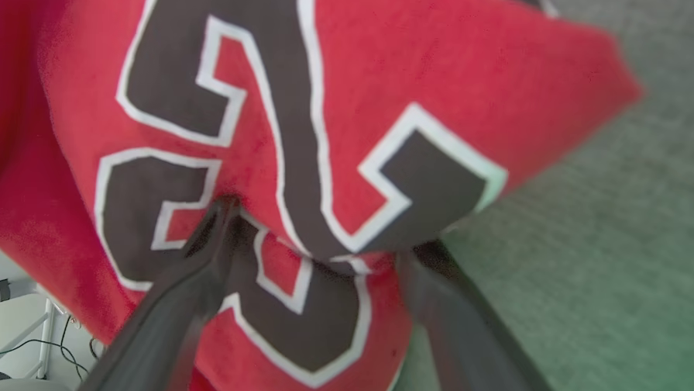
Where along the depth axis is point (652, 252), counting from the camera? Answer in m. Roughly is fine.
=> Approximately 0.06 meters
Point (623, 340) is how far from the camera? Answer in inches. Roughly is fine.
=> Approximately 3 inches
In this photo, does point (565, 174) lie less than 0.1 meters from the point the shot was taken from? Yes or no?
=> Yes
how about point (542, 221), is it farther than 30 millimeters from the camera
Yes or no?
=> Yes
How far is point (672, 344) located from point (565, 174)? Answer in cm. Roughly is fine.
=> Approximately 3 centimeters
